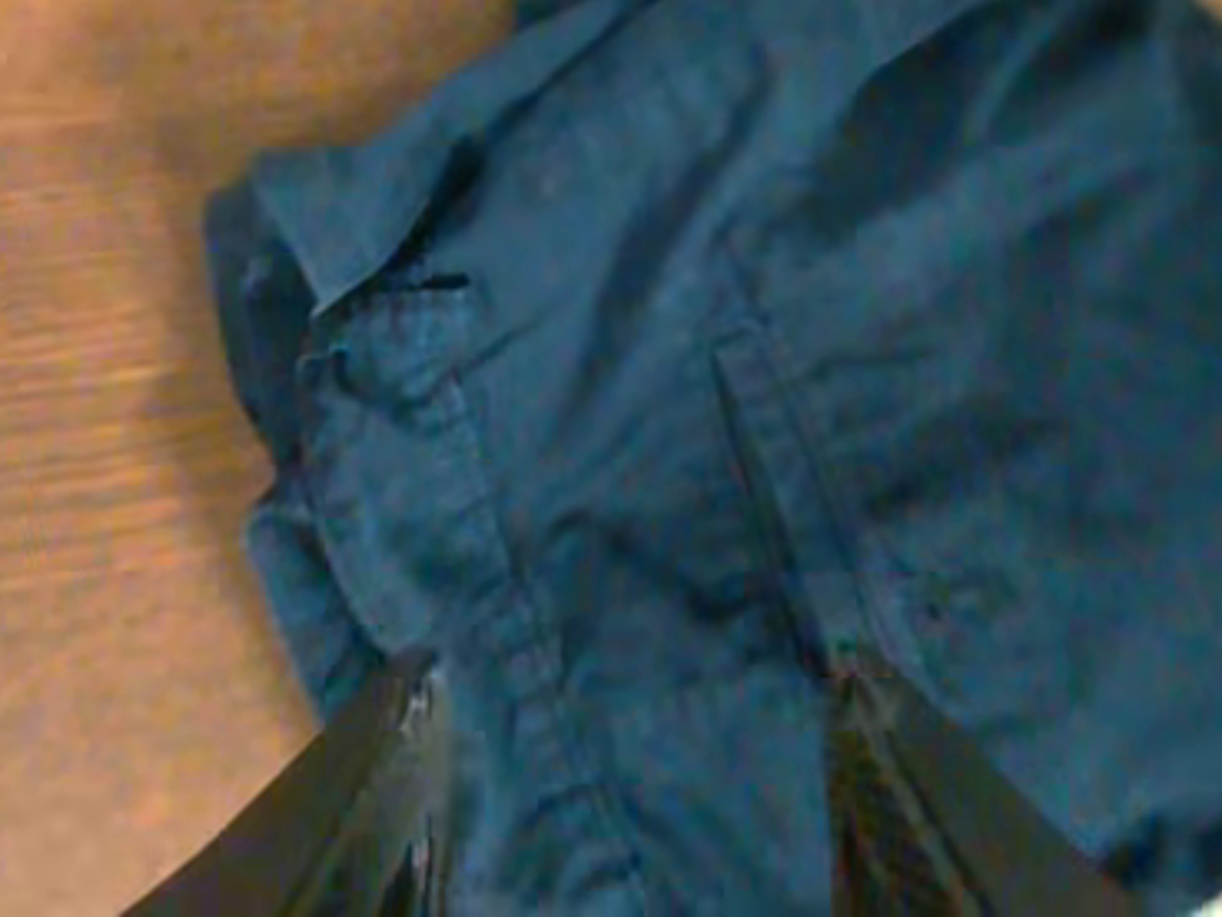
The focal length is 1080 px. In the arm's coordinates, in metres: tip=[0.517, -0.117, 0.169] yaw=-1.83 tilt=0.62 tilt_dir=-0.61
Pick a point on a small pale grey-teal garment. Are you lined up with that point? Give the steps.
Small pale grey-teal garment: pixel (788, 340)
Where the gripper would land, going straight down: (477, 543)
Gap right in the image ≈ 0.078 m
Gap up in the image ≈ 0.050 m
Image right, in the arm's axes = (cos(yaw), sin(yaw)) = (cos(-1.83), sin(-1.83)) = (-0.256, -0.967)
Image up, in the arm's axes = (-sin(yaw), cos(yaw)) = (0.967, -0.256)
Move = gap right × image right + gap up × image up = 0.078 × (-0.256, -0.967) + 0.050 × (0.967, -0.256) = (0.028, -0.088) m
Goal = tip + move = (0.517, -0.117) + (0.028, -0.088) = (0.545, -0.205) m
Length of the move = √(0.028² + (-0.088)²) = 0.092 m
Lined up (within 0.02 m)? 0.092 ≥ 0.02, so no
